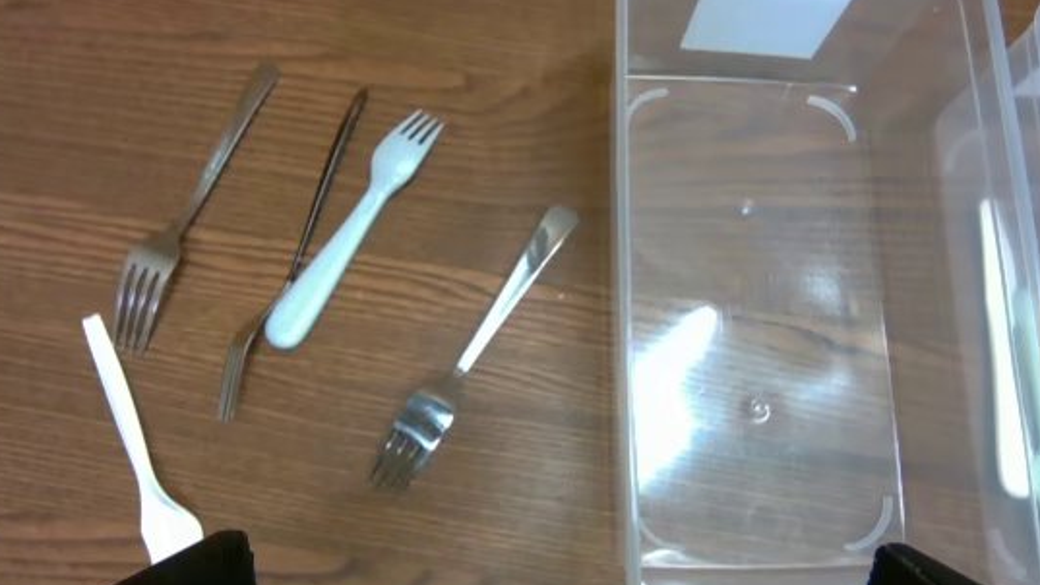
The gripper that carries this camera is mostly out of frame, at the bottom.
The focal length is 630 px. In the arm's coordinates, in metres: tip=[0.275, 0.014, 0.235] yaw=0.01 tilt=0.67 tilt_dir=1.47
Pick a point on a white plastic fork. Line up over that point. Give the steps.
White plastic fork: at (136, 446)
Spot straight below the gripper: (522, 501)
Offset right in the picture ≈ -0.199 m
Offset up in the picture ≈ 0.026 m
Picture right, in the arm's axes = (cos(yaw), sin(yaw)) = (cos(0.01), sin(0.01)) = (1.000, 0.010)
Picture up, in the arm's axes = (-sin(yaw), cos(yaw)) = (-0.010, 1.000)
Move = offset right × picture right + offset up × picture up = -0.199 × (1.000, 0.010) + 0.026 × (-0.010, 1.000) = (-0.199, 0.024) m
Goal = tip + move = (0.275, 0.014) + (-0.199, 0.024) = (0.076, 0.038) m
Distance to move = √((-0.199)² + 0.024²) = 0.200 m
Lined up before the move (within 0.02 m)? 0.200 ≥ 0.02, so no
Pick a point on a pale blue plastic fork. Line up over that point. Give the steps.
Pale blue plastic fork: at (347, 235)
Spot straight below the gripper: (522, 501)
Offset right in the picture ≈ -0.101 m
Offset up in the picture ≈ 0.143 m
Picture right, in the arm's axes = (cos(yaw), sin(yaw)) = (cos(0.01), sin(0.01)) = (1.000, 0.010)
Picture up, in the arm's axes = (-sin(yaw), cos(yaw)) = (-0.010, 1.000)
Move = offset right × picture right + offset up × picture up = -0.101 × (1.000, 0.010) + 0.143 × (-0.010, 1.000) = (-0.102, 0.142) m
Goal = tip + move = (0.275, 0.014) + (-0.102, 0.142) = (0.173, 0.156) m
Distance to move = √((-0.102)² + 0.142²) = 0.175 m
Lined up before the move (within 0.02 m)? 0.175 ≥ 0.02, so no
